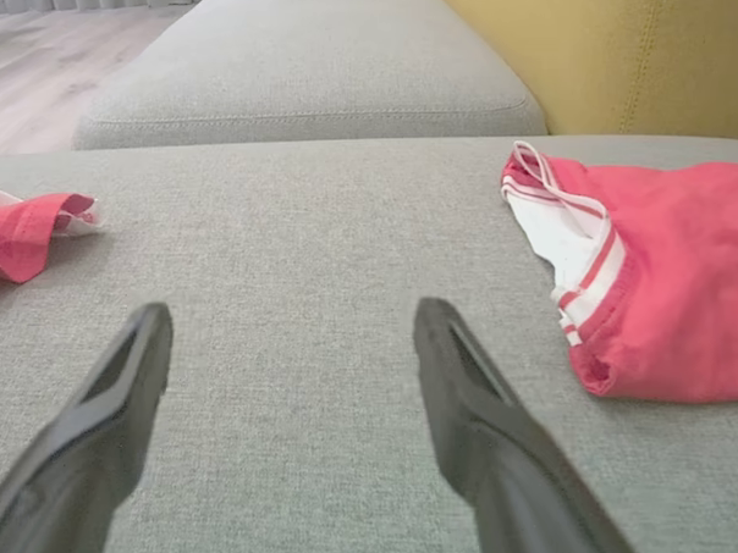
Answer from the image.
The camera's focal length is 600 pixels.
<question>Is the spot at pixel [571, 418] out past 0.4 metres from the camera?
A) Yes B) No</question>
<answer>B) No</answer>
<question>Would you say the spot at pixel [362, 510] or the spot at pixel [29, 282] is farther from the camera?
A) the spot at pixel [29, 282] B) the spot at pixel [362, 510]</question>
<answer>A) the spot at pixel [29, 282]</answer>
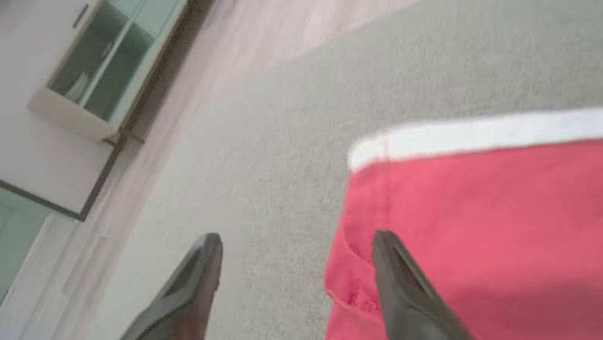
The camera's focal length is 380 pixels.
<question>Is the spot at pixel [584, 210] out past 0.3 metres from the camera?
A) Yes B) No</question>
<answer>B) No</answer>
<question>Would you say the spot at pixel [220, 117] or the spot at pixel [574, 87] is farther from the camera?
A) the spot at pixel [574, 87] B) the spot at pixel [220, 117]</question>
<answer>B) the spot at pixel [220, 117]</answer>
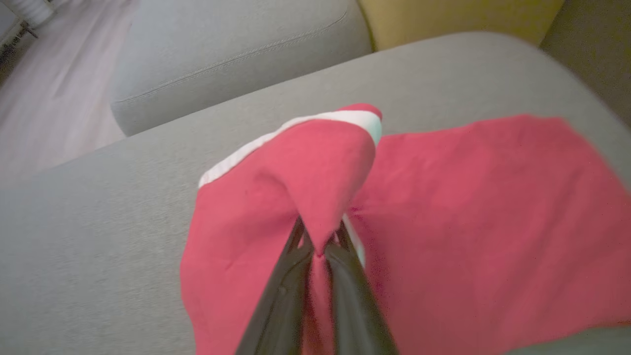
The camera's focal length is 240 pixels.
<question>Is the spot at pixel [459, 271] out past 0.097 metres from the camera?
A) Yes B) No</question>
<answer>A) Yes</answer>
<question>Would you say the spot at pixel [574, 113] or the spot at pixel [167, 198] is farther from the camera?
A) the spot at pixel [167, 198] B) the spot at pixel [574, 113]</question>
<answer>A) the spot at pixel [167, 198]</answer>
